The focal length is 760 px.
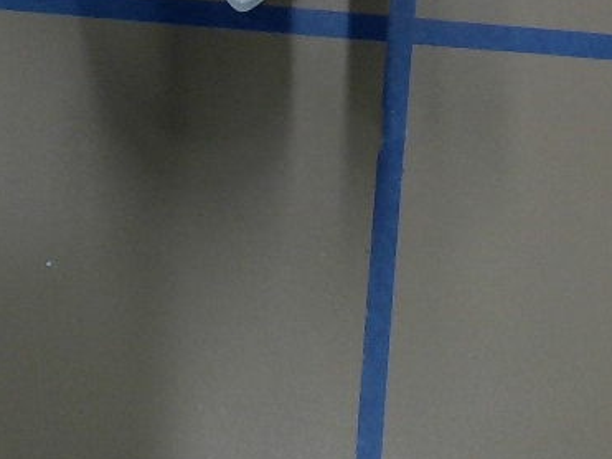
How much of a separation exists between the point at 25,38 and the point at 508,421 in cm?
24.1

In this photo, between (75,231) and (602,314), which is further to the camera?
(602,314)

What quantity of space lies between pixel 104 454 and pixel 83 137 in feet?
0.397

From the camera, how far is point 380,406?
30.8cm

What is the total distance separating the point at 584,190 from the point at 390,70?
3.66 inches

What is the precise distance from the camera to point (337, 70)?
0.295 metres

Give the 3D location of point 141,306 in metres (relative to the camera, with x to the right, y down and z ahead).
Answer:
(-0.062, 0.029, 0.288)

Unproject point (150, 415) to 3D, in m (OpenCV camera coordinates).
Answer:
(-0.059, 0.071, 0.293)

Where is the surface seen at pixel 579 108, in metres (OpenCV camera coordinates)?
(0.110, -0.049, 0.308)

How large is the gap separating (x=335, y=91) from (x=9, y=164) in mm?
127

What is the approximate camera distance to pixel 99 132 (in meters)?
0.282

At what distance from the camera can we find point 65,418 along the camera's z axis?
0.291 m

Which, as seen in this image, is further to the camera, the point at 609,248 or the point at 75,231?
the point at 609,248

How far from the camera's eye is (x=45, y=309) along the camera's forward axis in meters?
0.285

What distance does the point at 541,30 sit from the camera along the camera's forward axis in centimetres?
30.4

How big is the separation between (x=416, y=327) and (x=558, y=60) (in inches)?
4.78

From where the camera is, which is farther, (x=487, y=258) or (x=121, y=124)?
(x=487, y=258)

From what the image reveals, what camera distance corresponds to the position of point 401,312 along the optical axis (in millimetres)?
306

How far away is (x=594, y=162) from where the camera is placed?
0.310 metres

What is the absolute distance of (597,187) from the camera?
31.1 centimetres
